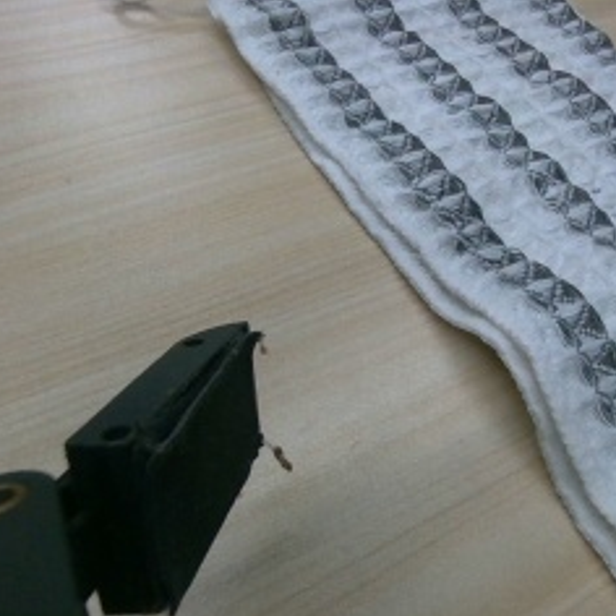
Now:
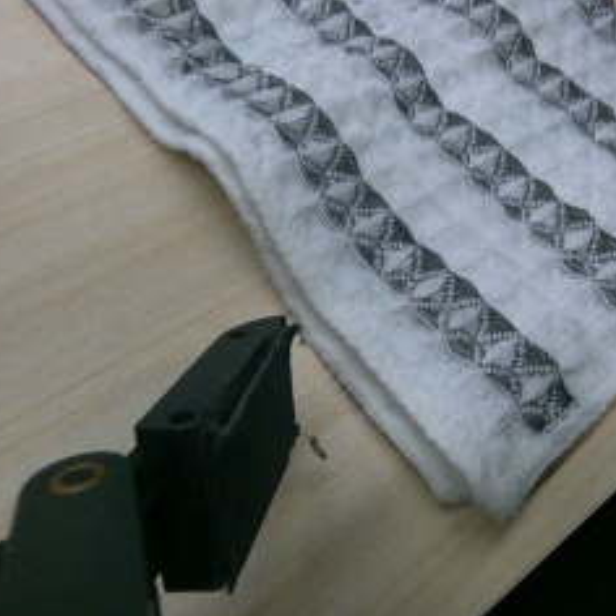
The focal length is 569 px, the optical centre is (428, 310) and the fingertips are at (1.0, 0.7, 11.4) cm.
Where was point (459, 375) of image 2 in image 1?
out of view
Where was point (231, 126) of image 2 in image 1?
[515, 316]
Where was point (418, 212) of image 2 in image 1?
out of view
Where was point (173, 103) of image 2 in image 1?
[454, 281]
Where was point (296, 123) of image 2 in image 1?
[571, 318]
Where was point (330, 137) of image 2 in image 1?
[598, 332]
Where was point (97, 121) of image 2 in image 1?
[376, 285]
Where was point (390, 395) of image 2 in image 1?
out of view
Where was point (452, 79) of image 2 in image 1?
out of view
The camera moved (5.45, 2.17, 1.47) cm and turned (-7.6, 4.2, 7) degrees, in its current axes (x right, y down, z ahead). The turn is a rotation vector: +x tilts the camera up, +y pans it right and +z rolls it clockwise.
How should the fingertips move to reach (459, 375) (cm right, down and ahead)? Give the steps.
In image 1: out of view, so can't triangulate
Depth ≈ 11.5 cm
Right of the camera = (x - centre x) × depth / focal length = (459 - 428) × 11.5 / 569 = 0.6 cm
Down from the camera = (y - centre y) × depth / focal length = (375 - 310) × 11.5 / 569 = 1.3 cm
From the fingertips = (right, down, depth) - fingertips = (0.6, 1.3, 11.5) - (1.0, 0.7, 11.4) = (-0.4, 0.6, 0.1) cm
Between the fingers? yes
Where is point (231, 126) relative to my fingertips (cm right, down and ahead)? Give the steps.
In image 1: (515, 316)
Lens distortion: small
With the camera's turn undone = (515, 316) rotated by (7.6, -4.2, -7) degrees = (469, 232)
Parallax in x = 469 - 231 = 238 px
Pixels from centre = 469 - 428 = 41 px
Depth = (focal length × move right - pixels from centre × move ahead) / parallax = (569 × 5.45 - 41 × 1.47) / 238 = (3101.05 - 60.27) / 238 = 3040.78 / 238 = 12.8 cm
Right of the camera = (x - centre x) × depth / focal length = (231 - 428) × 12.8 / 569 = -4.4 cm
Down from the camera = (y - centre y) × depth / focal length = (126 - 310) × 12.8 / 569 = -4.1 cm
From the fingertips = (right, down, depth) - fingertips = (-4.4, -4.1, 12.8) - (1.0, 0.7, 11.4) = (-5.4, -4.8, 1.4) cm
Between the fingers? no
